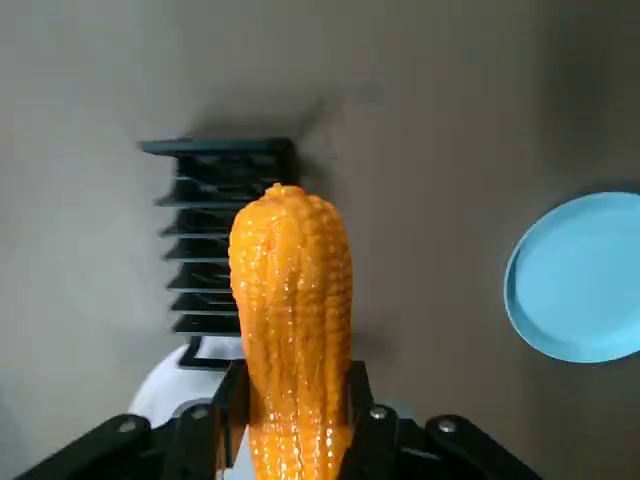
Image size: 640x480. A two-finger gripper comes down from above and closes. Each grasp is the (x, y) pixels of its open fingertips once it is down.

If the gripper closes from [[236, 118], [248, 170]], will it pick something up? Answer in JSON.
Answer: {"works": true}

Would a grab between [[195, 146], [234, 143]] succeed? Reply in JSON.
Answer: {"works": false, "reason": "too_narrow"}

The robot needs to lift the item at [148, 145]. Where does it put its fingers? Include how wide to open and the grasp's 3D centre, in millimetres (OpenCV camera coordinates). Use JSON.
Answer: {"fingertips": [[219, 127], [222, 161]], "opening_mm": 30, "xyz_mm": [-94, -91, 361]}

